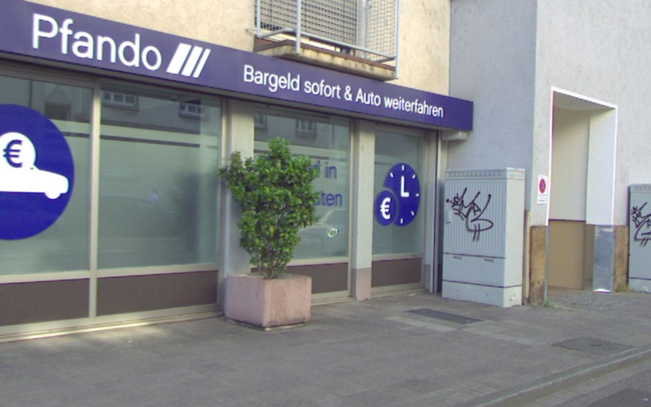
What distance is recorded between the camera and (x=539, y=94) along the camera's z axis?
9.77m

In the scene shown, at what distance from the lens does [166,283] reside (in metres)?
6.89

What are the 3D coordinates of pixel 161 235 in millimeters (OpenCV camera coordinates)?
(-1792, 339, 6994)

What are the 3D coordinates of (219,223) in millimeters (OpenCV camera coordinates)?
(-1222, 220, 7450)

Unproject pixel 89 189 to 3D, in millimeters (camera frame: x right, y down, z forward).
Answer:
(-2320, -130, 6227)

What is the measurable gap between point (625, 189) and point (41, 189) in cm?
992

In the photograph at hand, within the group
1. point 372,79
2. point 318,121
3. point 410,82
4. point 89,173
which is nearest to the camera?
point 89,173

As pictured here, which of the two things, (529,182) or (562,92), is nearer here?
(529,182)

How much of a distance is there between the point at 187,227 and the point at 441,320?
313 centimetres

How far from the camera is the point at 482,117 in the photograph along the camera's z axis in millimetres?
10296

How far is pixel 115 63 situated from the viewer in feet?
19.1

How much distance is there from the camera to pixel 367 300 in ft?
29.2

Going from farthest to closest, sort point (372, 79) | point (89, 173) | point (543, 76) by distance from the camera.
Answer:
1. point (543, 76)
2. point (372, 79)
3. point (89, 173)

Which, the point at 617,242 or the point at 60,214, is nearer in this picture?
the point at 60,214

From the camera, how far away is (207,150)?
7.62 m

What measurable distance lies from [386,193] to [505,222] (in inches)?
65.4

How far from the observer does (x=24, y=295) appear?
5.75 metres

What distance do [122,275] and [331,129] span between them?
3.97 metres

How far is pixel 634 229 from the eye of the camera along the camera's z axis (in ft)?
40.0

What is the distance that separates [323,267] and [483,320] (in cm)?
206

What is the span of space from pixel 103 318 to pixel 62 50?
99.7 inches

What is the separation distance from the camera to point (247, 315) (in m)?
6.96

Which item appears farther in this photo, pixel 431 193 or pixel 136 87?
pixel 431 193
